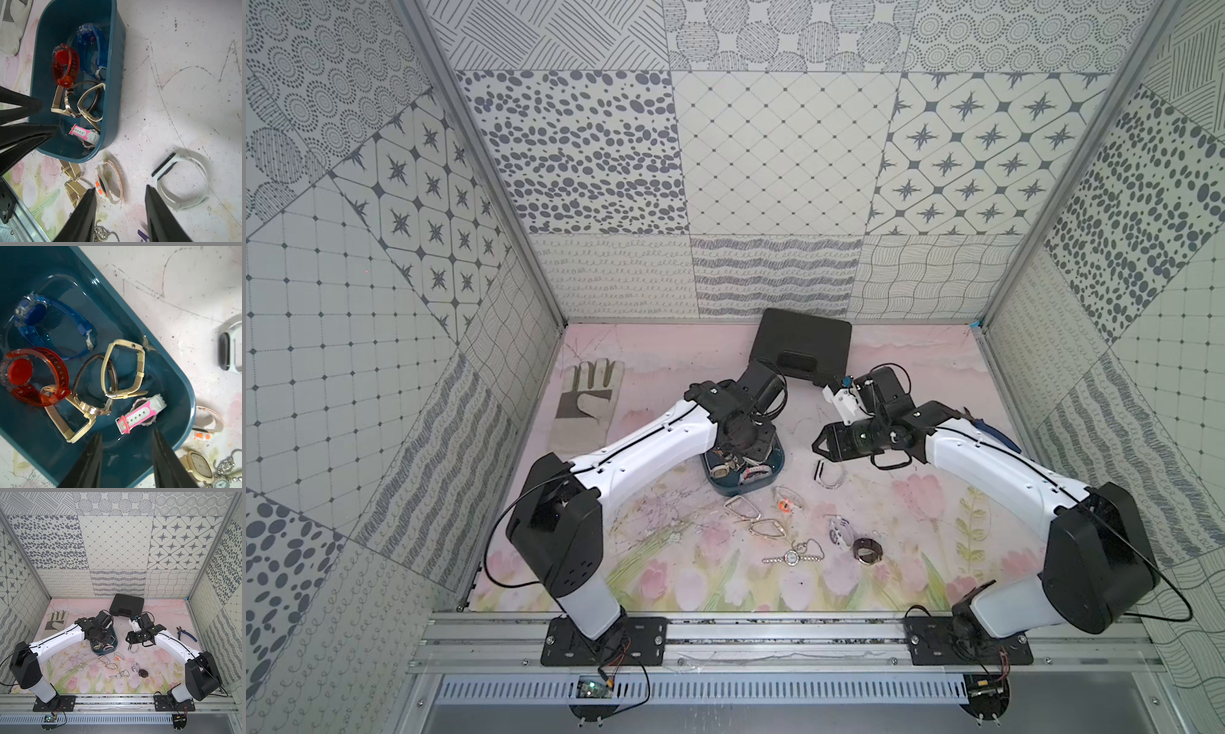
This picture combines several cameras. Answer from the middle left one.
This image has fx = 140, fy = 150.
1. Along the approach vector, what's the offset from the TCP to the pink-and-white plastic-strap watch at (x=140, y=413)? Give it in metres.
Around 0.050 metres forward.
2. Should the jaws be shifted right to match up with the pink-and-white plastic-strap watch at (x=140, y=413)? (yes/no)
Yes.
